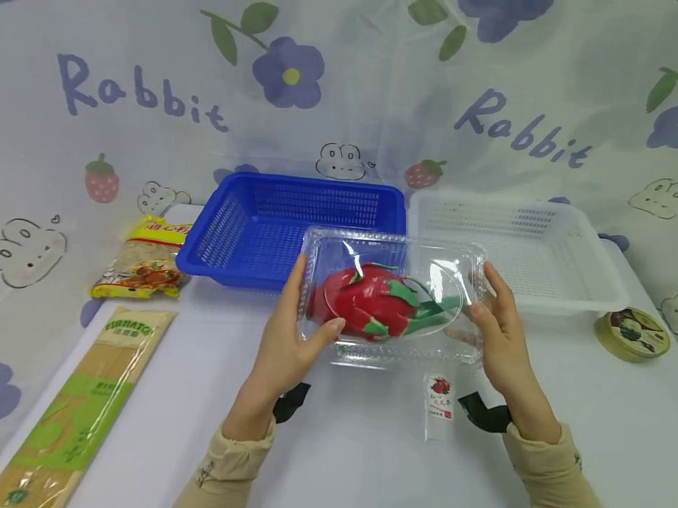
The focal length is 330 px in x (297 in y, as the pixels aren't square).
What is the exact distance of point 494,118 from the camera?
19.58 inches

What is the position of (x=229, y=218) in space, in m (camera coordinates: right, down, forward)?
(-0.204, -0.075, 0.639)

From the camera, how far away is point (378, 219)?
2.233ft

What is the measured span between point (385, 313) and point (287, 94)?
40.5cm

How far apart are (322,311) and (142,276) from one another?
1.191 ft

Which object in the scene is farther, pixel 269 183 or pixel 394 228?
pixel 269 183

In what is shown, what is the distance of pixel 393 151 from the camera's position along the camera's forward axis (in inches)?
22.56

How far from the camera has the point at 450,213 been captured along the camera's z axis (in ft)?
2.17

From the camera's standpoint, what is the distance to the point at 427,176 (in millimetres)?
604

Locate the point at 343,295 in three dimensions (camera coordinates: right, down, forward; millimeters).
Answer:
(5, 49, 349)

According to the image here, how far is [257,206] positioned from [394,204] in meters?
0.28

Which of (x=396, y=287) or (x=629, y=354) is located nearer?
(x=396, y=287)

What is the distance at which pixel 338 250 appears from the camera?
0.38 meters

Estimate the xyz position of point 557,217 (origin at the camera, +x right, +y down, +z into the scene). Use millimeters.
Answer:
(448, -85, 630)

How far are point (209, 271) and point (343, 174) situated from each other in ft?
1.01

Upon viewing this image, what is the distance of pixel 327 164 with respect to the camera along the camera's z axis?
24.46 inches

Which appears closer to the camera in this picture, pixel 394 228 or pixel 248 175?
pixel 394 228

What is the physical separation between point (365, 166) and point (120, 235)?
465 mm

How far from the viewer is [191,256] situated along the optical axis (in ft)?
1.73

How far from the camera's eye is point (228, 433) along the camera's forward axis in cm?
31.0

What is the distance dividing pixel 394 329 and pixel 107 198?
1.734 feet
